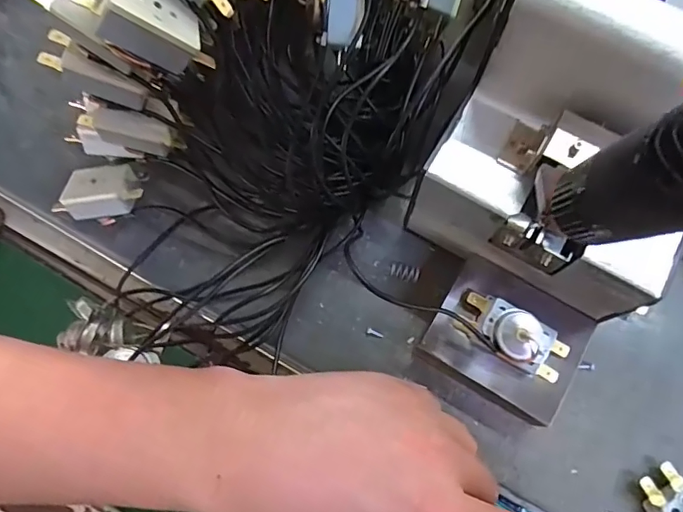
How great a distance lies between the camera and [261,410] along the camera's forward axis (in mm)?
198

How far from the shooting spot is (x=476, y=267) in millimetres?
295

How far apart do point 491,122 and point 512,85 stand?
2.2 cm

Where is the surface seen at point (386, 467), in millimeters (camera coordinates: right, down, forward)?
(18, 82, 196)

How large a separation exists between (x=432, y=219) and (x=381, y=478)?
0.152 m

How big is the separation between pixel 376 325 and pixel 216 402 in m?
0.135

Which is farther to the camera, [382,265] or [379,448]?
[382,265]

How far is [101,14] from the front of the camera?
0.644 ft

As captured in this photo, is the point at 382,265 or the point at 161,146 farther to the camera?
the point at 382,265

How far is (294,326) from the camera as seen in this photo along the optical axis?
0.308 metres

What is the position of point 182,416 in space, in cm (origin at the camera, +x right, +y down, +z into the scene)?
(-5.9, 6.0, 18.8)

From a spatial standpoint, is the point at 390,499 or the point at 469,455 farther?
the point at 469,455

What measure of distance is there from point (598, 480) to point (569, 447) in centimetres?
2.2

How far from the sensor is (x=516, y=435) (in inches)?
11.43

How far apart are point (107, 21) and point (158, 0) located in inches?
0.97

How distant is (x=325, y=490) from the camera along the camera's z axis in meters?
0.190

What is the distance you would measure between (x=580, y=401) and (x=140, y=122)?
28.7cm

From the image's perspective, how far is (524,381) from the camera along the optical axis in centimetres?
27.6

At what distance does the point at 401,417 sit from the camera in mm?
209

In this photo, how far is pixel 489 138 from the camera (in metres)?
0.258

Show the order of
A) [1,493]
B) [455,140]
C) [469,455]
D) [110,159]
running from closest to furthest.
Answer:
[1,493], [469,455], [455,140], [110,159]

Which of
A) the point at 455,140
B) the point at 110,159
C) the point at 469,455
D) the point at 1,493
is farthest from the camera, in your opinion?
the point at 110,159

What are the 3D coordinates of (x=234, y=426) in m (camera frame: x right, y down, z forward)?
(-0.041, 0.065, 0.192)
